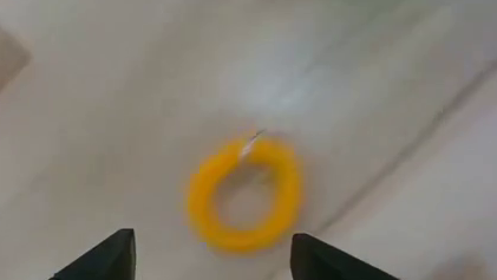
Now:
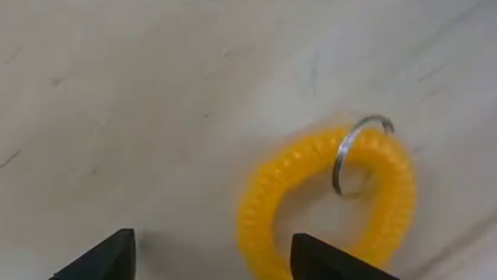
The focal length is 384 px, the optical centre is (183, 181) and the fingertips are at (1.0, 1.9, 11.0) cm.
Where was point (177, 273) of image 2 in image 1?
[153, 244]
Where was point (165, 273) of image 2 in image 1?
[145, 243]
